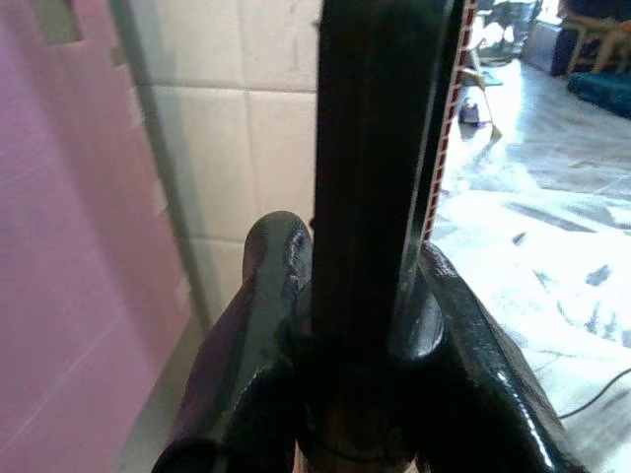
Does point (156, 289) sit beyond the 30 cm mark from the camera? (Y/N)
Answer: Y
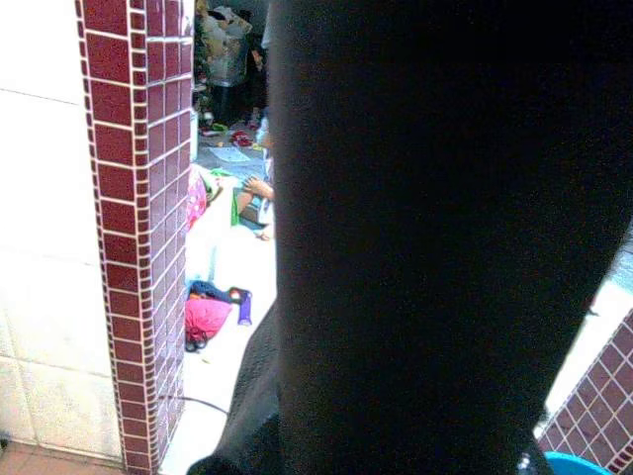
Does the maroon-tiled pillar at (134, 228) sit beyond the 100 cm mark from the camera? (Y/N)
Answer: N
